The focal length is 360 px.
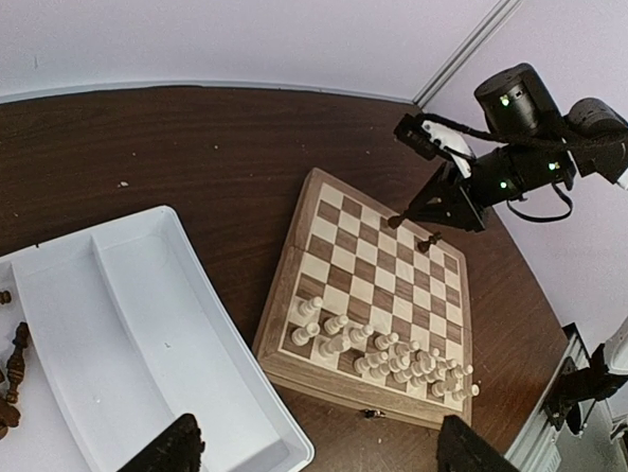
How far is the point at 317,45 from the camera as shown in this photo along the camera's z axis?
59.2 cm

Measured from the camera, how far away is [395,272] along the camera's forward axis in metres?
0.450

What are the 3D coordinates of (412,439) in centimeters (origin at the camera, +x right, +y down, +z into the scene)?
(11.4, 23.4, 35.6)

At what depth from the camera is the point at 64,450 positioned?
0.200 m

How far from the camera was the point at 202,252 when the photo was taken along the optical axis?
0.365 meters

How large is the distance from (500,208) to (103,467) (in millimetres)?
900

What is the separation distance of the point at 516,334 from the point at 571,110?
42.0cm

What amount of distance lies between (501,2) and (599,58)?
27.5 cm

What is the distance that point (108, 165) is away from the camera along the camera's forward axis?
36.2 cm

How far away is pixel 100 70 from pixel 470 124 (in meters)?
0.830

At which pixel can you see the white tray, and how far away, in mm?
(127, 336), 279 mm

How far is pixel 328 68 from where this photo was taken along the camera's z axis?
0.663 meters

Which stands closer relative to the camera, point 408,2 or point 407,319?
point 407,319

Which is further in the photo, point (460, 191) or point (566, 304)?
point (566, 304)

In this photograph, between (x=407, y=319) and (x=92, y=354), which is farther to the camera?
(x=407, y=319)

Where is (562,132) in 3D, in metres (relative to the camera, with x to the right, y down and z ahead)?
(0.237, -0.102, 0.276)

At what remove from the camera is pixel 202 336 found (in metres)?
0.314

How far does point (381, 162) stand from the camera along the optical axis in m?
0.625
